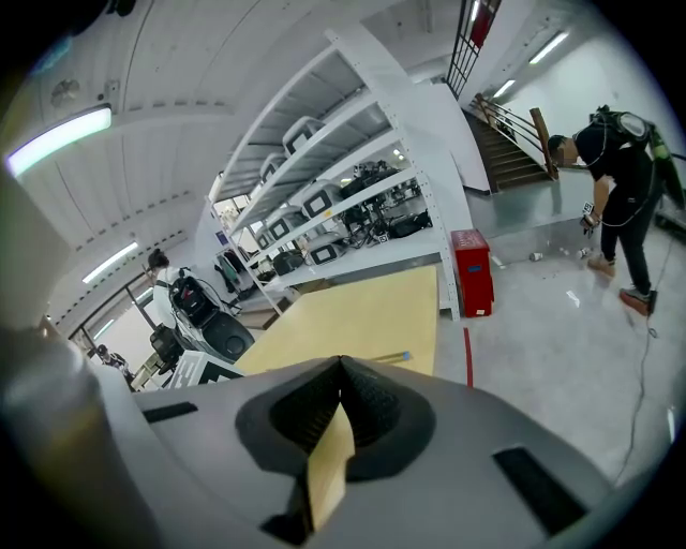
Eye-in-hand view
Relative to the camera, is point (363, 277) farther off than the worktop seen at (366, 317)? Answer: yes
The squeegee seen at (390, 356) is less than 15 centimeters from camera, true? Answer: no
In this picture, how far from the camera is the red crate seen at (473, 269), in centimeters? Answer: About 78.5 centimeters.
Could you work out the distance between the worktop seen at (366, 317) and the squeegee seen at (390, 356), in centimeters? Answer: I get 14.0 centimeters.
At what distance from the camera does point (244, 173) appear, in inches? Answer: 53.1 inches.
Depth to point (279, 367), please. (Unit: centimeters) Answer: I'd say 36.1 centimeters.
